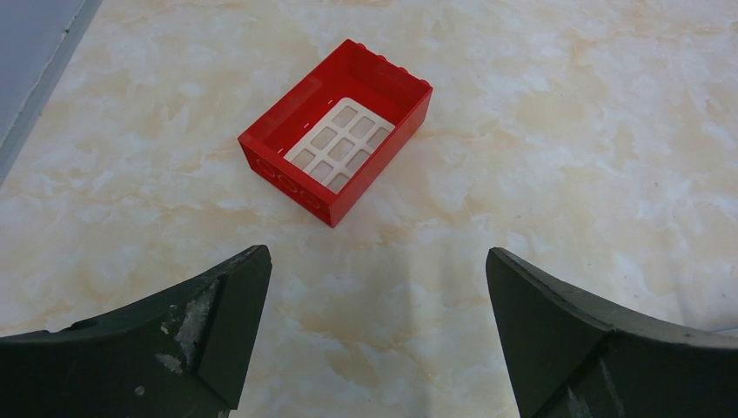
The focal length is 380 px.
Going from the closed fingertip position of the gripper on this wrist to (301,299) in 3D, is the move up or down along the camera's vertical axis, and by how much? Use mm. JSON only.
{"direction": "down", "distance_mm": 28}

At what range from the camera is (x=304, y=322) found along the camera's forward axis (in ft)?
0.631

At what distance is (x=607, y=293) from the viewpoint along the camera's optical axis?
20.7cm

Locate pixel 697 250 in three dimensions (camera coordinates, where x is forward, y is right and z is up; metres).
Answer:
(0.221, 0.192, -0.025)

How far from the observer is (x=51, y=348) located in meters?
0.051

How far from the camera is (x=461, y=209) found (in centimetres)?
22.4

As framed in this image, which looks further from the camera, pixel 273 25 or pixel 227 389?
pixel 273 25

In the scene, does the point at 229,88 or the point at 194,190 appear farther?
the point at 229,88

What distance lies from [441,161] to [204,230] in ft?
0.481

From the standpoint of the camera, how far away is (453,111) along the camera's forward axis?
10.07 inches

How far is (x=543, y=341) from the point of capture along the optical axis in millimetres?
97

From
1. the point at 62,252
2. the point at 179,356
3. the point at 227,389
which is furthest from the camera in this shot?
the point at 62,252

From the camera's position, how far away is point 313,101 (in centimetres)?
23.6

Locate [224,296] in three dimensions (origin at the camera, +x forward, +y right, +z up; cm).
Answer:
(10.5, -4.3, -2.5)

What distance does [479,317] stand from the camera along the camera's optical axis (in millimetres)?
198

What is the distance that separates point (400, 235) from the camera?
21.5 centimetres

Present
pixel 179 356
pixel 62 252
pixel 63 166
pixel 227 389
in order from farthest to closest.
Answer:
pixel 63 166, pixel 62 252, pixel 227 389, pixel 179 356

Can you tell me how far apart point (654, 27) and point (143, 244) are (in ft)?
1.327

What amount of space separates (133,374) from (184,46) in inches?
10.50

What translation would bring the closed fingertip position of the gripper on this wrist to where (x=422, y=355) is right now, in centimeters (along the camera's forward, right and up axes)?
(3.9, 2.4, -5.4)

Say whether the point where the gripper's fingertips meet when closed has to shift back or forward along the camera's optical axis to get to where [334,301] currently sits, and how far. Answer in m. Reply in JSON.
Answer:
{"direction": "forward", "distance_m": 0.048}

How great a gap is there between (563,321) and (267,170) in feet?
0.547

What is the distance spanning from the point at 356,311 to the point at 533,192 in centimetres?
13.0

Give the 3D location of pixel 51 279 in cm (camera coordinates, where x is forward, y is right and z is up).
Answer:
(19.5, -17.0, -3.7)

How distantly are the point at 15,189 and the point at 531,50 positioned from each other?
352 millimetres

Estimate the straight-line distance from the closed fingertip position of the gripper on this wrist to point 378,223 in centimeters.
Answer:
6.9

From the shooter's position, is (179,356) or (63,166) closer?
(179,356)
